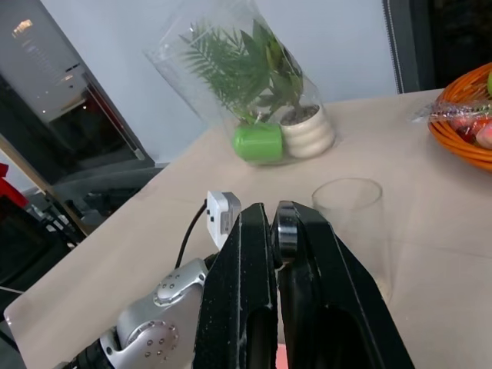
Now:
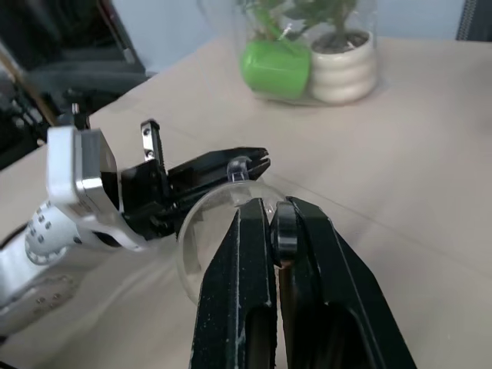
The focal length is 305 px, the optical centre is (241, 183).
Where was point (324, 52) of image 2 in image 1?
[290, 124]
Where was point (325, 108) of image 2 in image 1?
[301, 162]
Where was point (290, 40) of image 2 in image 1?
[263, 122]
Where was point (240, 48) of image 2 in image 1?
[230, 133]
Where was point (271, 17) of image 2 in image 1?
[249, 108]
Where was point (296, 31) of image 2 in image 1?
[267, 115]
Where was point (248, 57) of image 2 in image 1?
[237, 138]
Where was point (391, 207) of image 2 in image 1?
[358, 219]
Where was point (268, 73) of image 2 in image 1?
[254, 146]
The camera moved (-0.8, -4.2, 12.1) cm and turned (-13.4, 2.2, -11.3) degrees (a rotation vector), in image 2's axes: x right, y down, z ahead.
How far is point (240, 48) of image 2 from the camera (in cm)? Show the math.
Same point in image 1: (230, 133)
Lens distortion: small
With the camera's turn undone = (230, 133) rotated by (13.4, -2.2, 11.3) degrees = (235, 53)
Shift in x = 235 − 240 = -5 px, too small to triangulate
Depth ≈ 41.5 cm
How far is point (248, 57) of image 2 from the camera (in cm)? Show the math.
Same point in image 1: (237, 138)
Lens distortion: small
With the camera's turn undone = (237, 138) rotated by (13.4, -2.2, 11.3) degrees = (241, 60)
Shift in x = 241 − 248 = -7 px, too small to triangulate
Depth ≈ 40.1 cm
